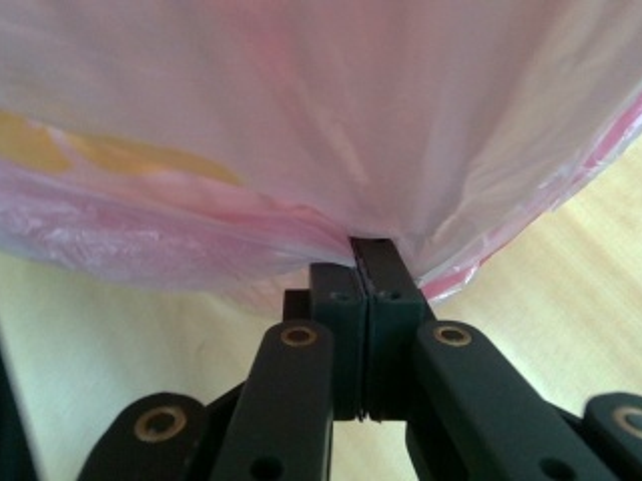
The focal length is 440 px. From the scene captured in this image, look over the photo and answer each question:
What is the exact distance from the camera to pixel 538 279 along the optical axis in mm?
241

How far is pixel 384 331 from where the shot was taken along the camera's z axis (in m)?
0.08

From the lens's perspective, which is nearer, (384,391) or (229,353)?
(384,391)

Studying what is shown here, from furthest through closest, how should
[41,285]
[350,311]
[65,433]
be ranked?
[41,285] → [65,433] → [350,311]

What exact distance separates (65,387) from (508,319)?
243 mm

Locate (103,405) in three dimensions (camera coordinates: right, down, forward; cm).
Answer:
(-11.6, 8.9, 22.9)

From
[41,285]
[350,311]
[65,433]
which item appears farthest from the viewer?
[41,285]

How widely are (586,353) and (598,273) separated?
0.05 meters

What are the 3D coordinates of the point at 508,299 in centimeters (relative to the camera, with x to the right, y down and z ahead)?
(10.1, 3.2, 23.8)

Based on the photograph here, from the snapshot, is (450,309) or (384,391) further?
(450,309)

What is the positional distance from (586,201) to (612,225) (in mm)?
19

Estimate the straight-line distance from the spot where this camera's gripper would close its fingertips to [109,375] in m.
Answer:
0.19

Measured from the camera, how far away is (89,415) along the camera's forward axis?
227 mm

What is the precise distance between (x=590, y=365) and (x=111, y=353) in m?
0.25

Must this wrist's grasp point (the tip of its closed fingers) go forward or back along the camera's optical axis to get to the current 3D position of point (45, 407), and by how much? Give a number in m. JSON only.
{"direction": "forward", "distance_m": 0.118}

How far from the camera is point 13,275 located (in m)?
0.27

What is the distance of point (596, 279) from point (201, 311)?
219mm

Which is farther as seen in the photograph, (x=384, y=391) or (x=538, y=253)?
(x=538, y=253)

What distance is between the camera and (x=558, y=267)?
243 mm

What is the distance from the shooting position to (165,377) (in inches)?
9.16

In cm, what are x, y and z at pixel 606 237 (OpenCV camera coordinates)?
(16.1, -0.2, 24.9)

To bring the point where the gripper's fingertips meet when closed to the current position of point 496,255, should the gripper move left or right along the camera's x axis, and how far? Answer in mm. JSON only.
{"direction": "right", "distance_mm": 94}

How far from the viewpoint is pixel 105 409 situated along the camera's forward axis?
0.23m

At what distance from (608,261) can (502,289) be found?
0.200 feet

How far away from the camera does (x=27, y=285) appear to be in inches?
10.46

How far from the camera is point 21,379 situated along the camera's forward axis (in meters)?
0.24

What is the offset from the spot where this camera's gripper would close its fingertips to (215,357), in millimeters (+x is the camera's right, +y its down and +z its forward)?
(-63, 57, 123)
